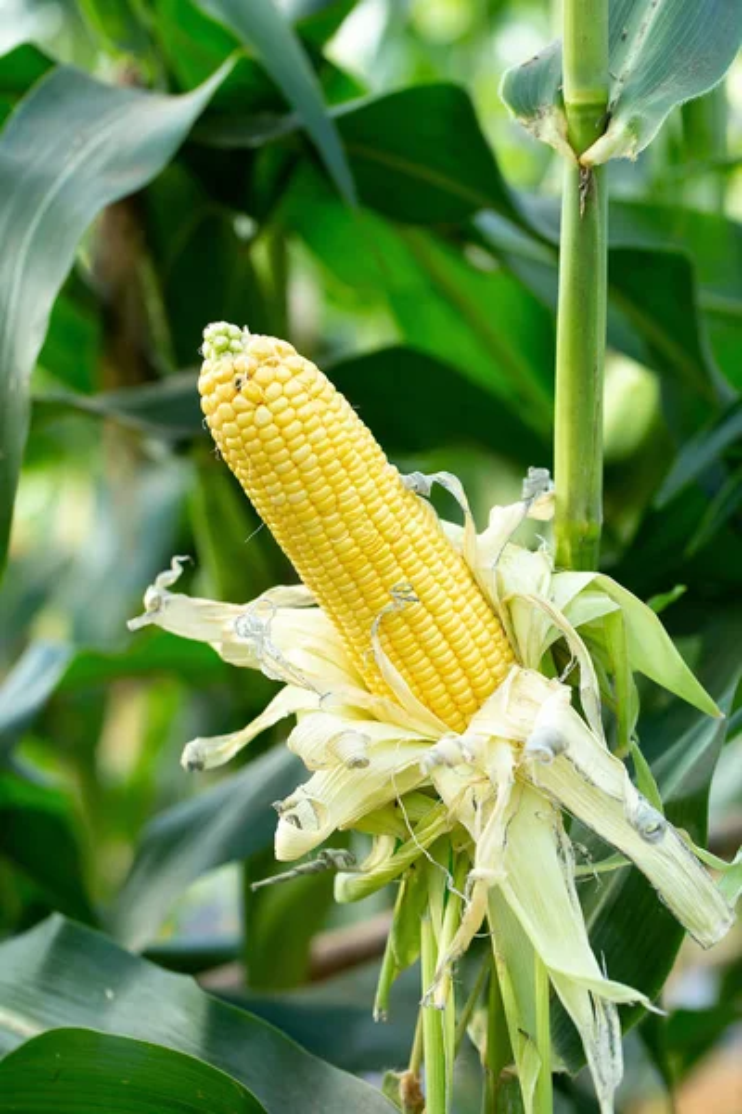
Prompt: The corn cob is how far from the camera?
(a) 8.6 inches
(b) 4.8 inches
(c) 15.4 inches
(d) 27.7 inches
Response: d

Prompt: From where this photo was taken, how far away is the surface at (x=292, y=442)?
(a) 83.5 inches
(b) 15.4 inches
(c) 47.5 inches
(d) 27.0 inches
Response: d

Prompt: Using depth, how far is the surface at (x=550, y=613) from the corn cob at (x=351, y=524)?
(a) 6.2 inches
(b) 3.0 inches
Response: b

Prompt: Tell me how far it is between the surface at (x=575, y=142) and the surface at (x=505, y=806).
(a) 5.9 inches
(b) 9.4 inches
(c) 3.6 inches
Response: b

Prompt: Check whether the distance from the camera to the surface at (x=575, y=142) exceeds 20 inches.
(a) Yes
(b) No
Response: a

